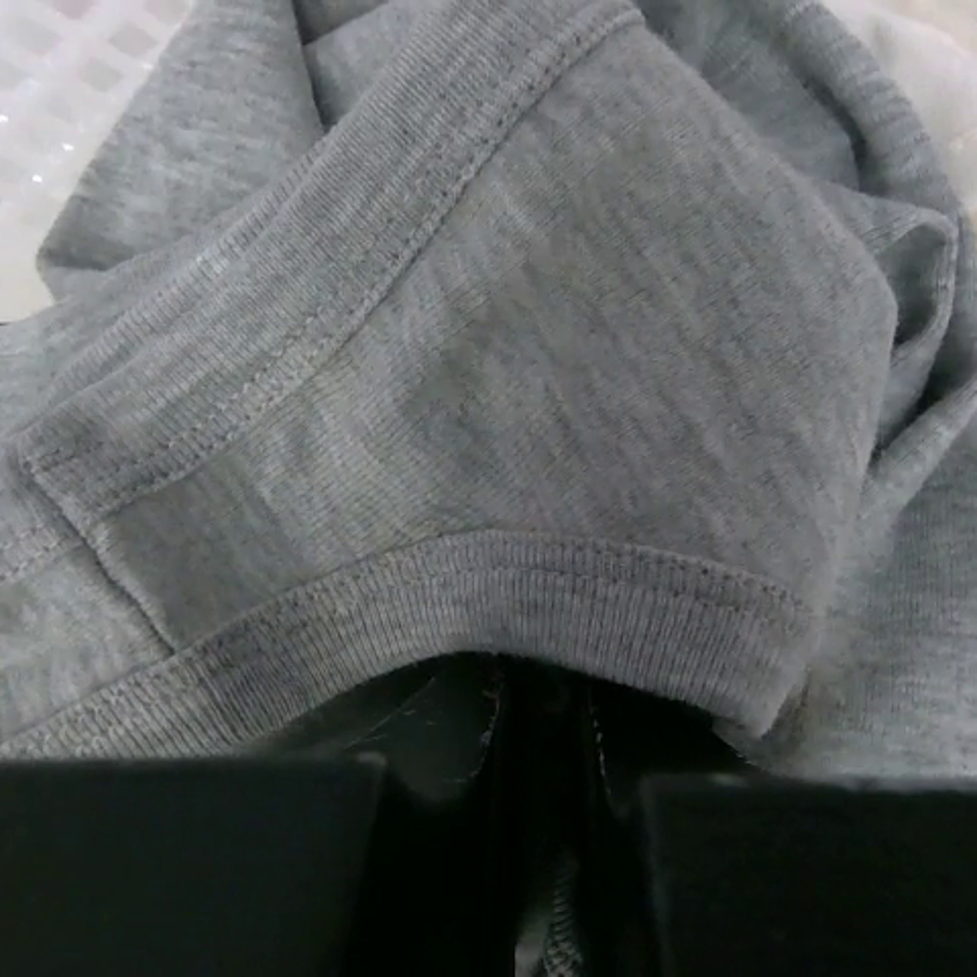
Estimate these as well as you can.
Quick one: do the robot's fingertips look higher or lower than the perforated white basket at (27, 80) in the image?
Lower
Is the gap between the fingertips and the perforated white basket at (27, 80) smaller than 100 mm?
Nope
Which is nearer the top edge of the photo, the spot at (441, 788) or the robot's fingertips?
The robot's fingertips
